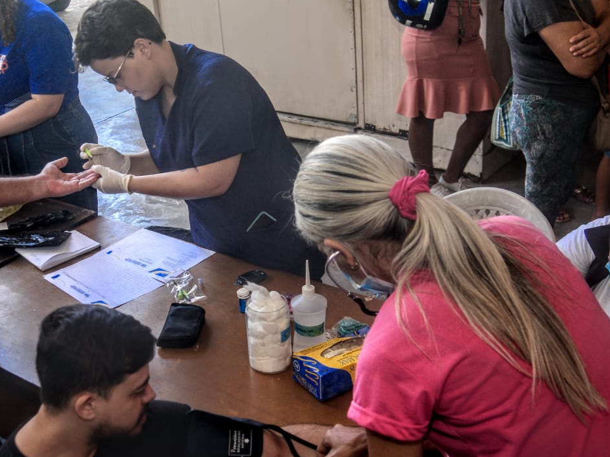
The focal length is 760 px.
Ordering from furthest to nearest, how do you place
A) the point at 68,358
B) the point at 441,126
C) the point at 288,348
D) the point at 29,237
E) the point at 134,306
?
1. the point at 441,126
2. the point at 29,237
3. the point at 134,306
4. the point at 288,348
5. the point at 68,358

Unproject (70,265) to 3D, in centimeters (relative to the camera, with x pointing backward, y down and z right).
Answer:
(-248, 12, -78)

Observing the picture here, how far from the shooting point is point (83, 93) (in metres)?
7.04

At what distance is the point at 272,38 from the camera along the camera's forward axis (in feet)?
17.2

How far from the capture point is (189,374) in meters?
1.90

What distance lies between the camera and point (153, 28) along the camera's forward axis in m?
2.34

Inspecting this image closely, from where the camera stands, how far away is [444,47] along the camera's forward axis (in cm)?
403

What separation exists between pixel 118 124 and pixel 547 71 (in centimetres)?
402

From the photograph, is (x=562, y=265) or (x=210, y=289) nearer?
(x=562, y=265)

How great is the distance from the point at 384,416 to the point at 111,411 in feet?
1.77

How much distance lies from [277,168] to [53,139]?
1232 millimetres

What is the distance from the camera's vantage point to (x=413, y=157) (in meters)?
4.39

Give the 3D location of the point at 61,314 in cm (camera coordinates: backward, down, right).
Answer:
(-146, 17, -48)

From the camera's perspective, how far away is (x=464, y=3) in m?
3.94

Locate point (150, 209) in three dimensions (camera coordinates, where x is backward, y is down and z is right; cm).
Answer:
(-488, -12, -100)

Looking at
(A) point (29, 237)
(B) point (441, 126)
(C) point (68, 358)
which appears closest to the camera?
(C) point (68, 358)

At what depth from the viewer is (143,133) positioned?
101 inches

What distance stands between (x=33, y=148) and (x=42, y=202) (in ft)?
1.19

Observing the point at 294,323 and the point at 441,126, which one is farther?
the point at 441,126

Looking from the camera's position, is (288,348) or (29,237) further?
(29,237)

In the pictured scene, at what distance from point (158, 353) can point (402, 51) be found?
2805mm

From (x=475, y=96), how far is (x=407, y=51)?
0.43 metres

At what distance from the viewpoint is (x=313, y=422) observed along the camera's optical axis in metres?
1.71
